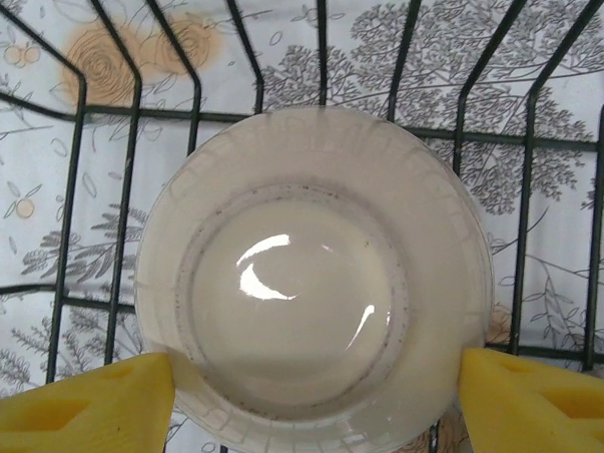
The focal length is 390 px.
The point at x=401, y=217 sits 0.086 meters from the camera.
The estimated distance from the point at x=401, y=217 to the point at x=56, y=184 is 0.175 meters.
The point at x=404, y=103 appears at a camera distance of 0.170 meters.
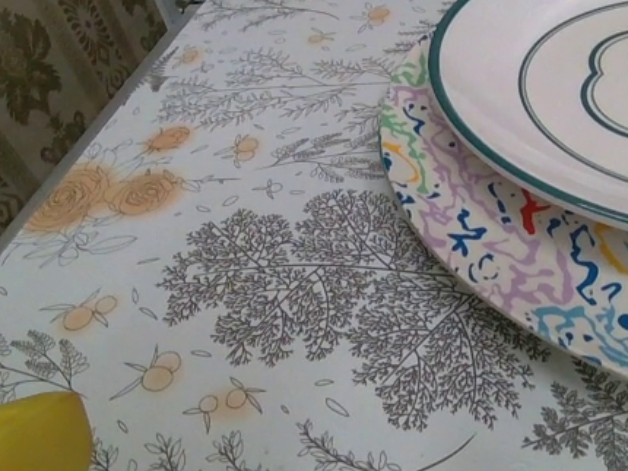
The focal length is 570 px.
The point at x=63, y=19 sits 0.386 meters from the camera.
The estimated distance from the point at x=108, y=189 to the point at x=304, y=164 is 0.095 meters.
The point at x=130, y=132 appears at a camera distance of 0.306 meters.
